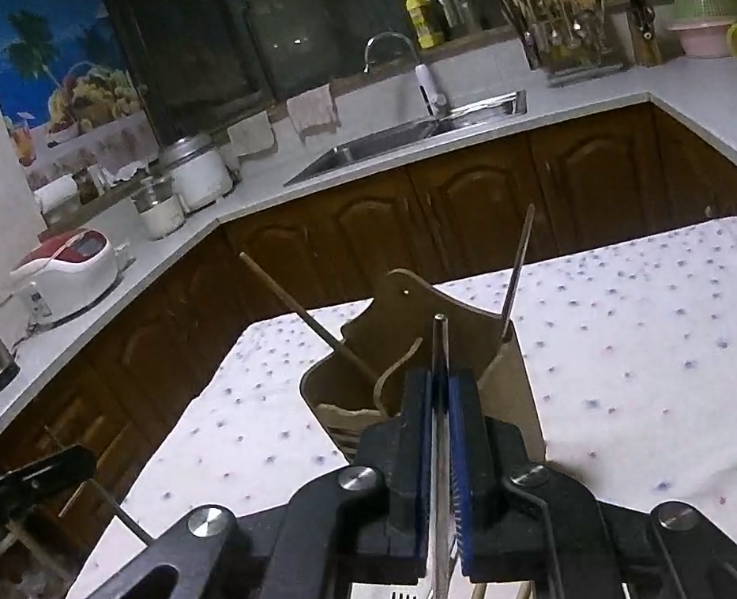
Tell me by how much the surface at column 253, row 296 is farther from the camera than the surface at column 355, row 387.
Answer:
1.37 m
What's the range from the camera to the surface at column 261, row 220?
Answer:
1.58 m
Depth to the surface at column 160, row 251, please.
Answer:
1.52 m
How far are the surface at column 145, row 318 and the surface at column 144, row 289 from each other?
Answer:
0.08 m
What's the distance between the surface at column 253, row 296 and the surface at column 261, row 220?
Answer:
0.31 m
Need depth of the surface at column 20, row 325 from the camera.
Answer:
1.32 m
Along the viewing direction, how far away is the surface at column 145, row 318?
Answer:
1.29 m
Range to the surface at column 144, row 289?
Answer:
1.29 m
